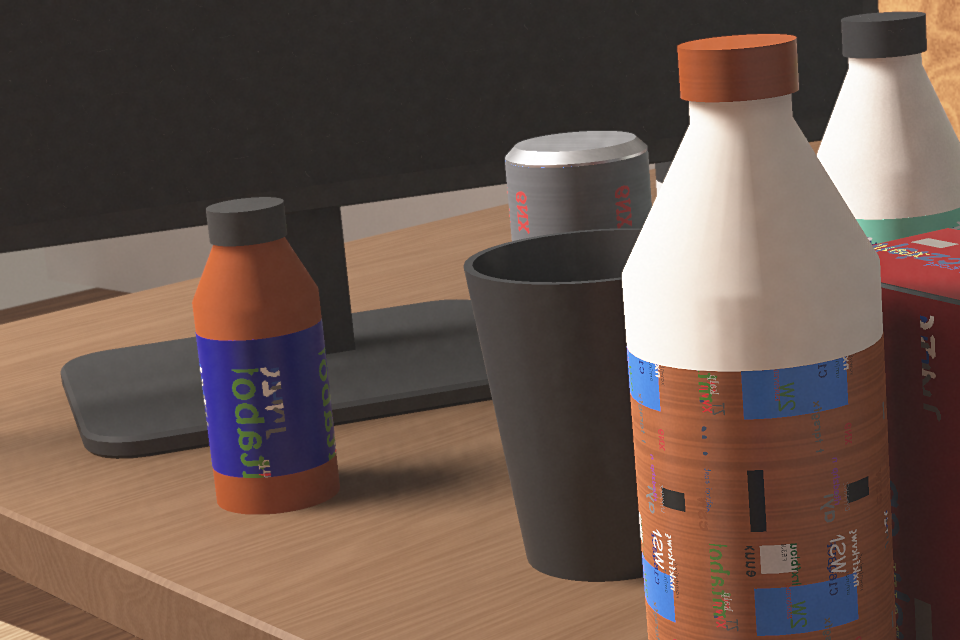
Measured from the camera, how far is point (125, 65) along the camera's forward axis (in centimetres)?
91.6

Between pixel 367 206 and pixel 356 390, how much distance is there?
3.823 m

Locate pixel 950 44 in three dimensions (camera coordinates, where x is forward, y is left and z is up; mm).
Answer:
(1447, -335, 196)

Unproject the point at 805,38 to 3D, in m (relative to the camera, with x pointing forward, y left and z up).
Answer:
(1.005, -0.161, 0.139)

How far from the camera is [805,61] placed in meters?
1.007

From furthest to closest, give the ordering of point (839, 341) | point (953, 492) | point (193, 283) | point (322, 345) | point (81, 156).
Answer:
1. point (193, 283)
2. point (81, 156)
3. point (322, 345)
4. point (953, 492)
5. point (839, 341)

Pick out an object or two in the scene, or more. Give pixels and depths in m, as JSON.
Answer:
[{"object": "bottle", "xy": [263, 365], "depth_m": 0.771}, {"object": "cup", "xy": [563, 396], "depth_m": 0.663}]

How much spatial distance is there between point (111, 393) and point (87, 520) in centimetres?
15.4

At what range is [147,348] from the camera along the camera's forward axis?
102.4 cm

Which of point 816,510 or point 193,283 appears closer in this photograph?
point 816,510

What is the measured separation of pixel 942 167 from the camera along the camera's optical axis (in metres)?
0.723

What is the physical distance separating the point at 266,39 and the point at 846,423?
0.487 m

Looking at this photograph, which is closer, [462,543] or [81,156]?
[462,543]

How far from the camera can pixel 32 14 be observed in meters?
0.900

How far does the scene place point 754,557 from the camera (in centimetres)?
51.3

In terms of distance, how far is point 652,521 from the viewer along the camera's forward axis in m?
0.532

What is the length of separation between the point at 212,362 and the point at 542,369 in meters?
0.168

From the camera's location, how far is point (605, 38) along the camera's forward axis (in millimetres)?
976
